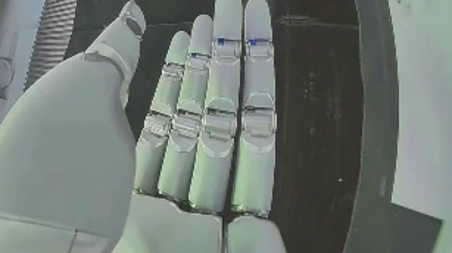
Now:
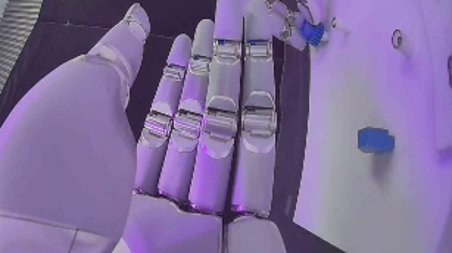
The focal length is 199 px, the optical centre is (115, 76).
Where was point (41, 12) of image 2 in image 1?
[76, 22]
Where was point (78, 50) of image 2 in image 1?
hidden
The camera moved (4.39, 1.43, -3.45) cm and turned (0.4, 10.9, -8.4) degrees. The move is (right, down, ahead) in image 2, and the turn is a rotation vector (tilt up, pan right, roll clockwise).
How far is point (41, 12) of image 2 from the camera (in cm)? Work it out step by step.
Match in image 1: (76, 22)
Lens distortion: too large to triangulate
Depth ≈ 130.1 cm
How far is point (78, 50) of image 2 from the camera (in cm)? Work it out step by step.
Match in image 1: hidden, so can't triangulate
Depth ≈ 105.0 cm
